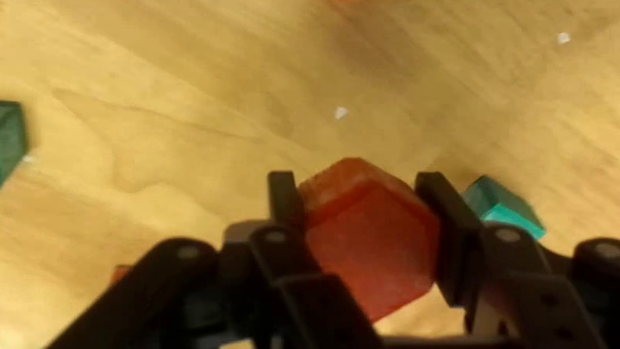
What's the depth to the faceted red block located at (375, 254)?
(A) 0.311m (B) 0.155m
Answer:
B
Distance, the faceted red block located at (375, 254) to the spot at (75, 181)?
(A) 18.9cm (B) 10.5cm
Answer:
A
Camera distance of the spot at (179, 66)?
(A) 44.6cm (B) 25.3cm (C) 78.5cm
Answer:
B
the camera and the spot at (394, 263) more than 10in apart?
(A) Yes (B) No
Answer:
B
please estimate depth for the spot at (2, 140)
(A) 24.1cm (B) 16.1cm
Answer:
A
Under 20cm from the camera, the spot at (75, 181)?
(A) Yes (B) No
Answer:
B
